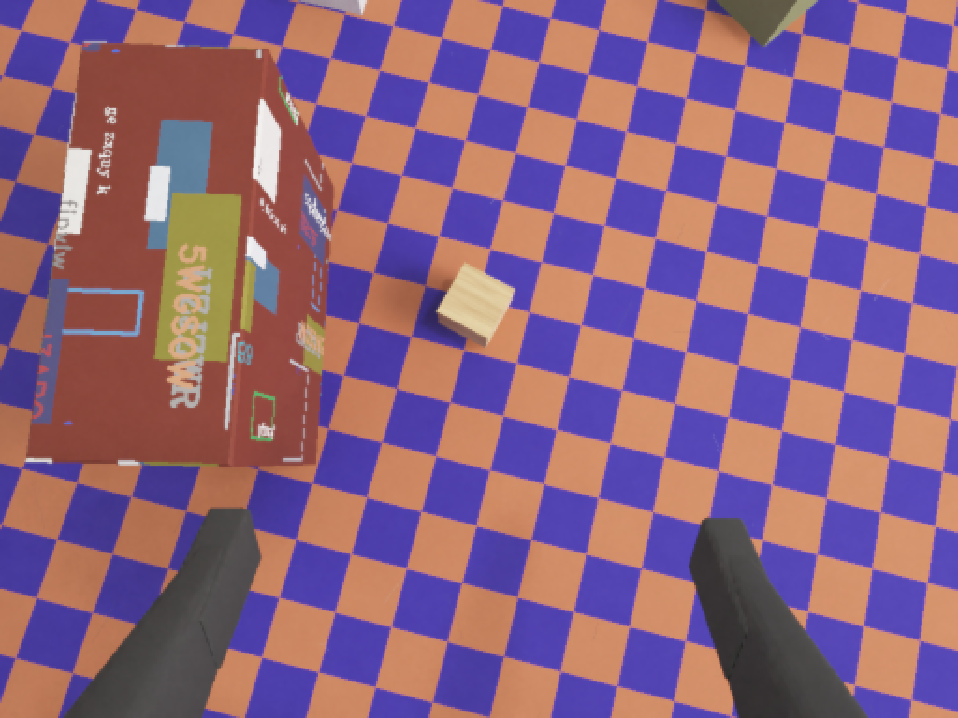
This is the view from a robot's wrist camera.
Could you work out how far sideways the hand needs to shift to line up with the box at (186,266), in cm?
Left: 7.3 cm
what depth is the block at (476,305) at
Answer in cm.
23.2 cm
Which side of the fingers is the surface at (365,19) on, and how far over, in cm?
Left: 4.9 cm
